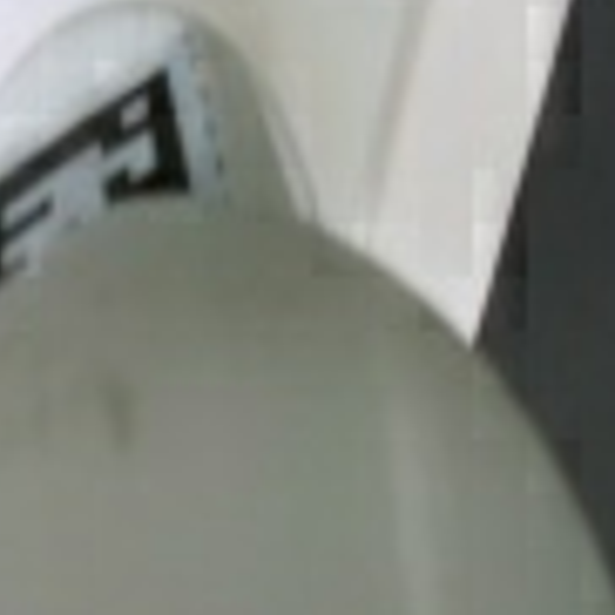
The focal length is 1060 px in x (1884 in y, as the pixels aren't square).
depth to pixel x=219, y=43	0.111 meters
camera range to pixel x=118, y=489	0.055 meters
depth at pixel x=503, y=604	0.064 meters
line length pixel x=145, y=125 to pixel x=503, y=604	0.048 meters
